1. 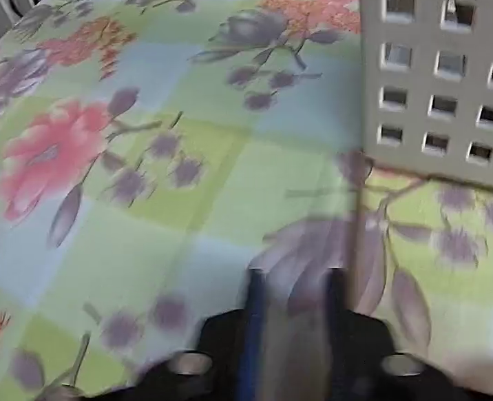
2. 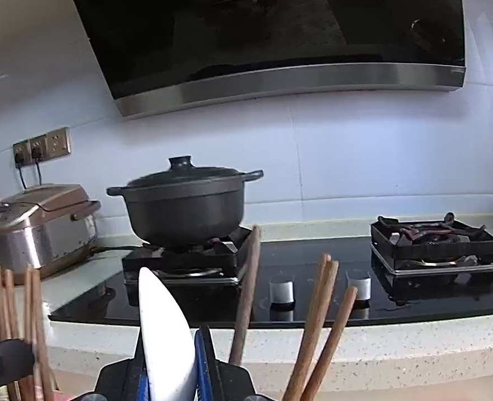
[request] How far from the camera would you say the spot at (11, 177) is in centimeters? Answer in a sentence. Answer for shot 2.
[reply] I'd estimate 102.9 cm.
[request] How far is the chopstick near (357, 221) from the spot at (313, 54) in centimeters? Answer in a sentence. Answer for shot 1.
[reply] I'd say 10.7 cm.
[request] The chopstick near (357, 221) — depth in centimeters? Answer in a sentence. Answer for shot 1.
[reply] It's 15.6 cm away.
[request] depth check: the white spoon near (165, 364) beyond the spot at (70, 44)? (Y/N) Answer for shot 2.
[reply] N
